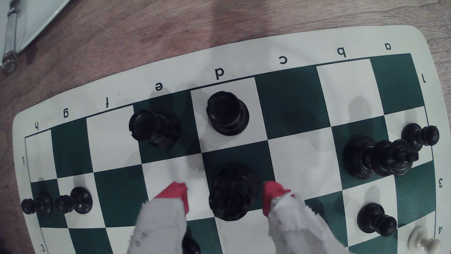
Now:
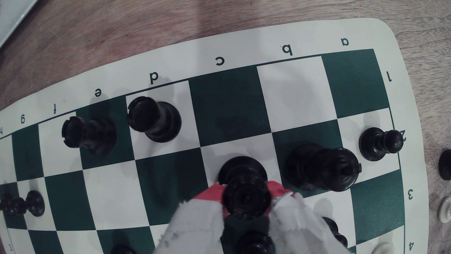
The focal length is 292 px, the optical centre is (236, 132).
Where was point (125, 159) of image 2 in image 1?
[190, 152]
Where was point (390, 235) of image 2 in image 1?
[424, 219]
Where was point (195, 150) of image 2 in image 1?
[263, 142]
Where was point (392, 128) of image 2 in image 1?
[427, 123]
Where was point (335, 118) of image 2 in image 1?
[382, 114]
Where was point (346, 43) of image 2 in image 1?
[389, 47]
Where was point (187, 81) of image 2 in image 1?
[253, 78]
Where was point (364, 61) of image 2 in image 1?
[404, 64]
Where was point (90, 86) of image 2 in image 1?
[149, 80]
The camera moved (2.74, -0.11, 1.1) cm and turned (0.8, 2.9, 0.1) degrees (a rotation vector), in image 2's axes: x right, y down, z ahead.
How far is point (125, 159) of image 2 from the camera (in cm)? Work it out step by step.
In image 1: (190, 152)
Lens distortion: too large to triangulate
Depth ≈ 14.9 cm
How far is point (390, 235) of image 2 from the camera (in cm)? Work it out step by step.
In image 1: (424, 219)
Lens distortion: too large to triangulate
Depth ≈ 14.3 cm
